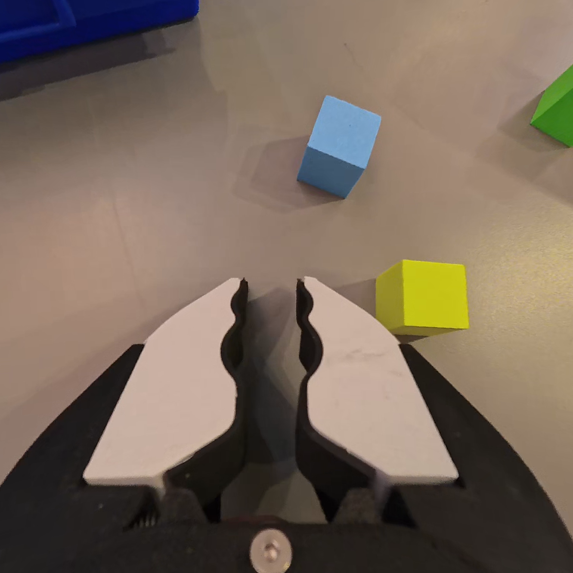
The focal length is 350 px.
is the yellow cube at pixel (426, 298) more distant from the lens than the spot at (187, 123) No.
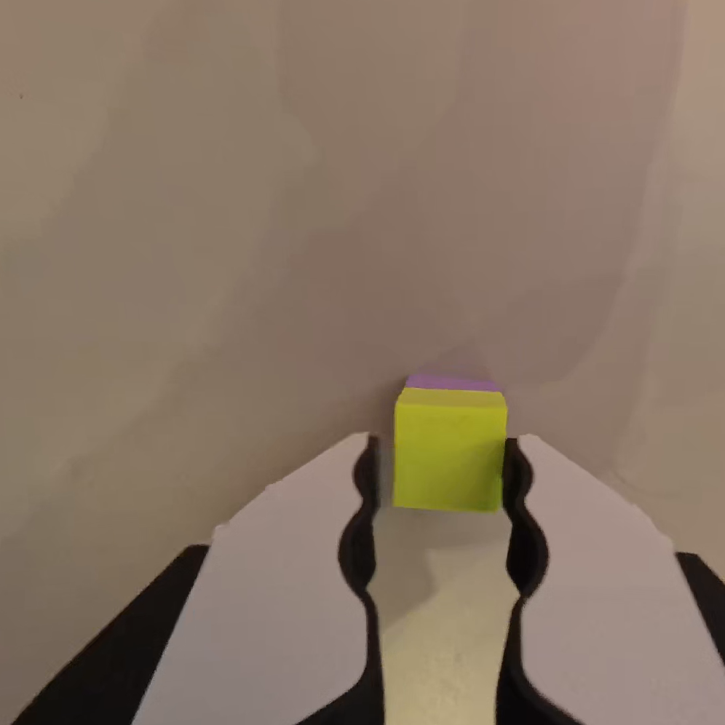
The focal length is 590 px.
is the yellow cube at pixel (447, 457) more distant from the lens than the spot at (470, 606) No.
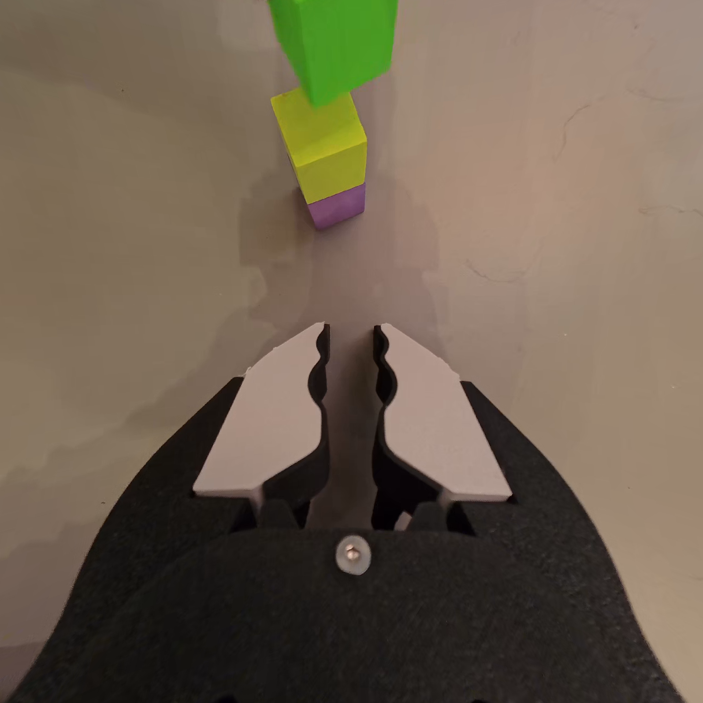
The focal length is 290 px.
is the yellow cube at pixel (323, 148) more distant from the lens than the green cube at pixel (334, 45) Yes.
